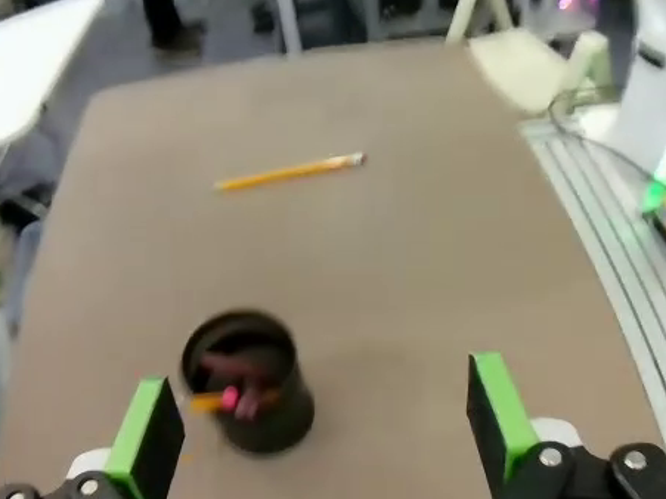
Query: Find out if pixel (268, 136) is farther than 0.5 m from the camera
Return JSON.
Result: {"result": true}
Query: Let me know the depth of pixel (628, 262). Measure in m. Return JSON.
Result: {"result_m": 0.652}
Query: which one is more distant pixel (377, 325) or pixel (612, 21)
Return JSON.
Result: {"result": "pixel (612, 21)"}
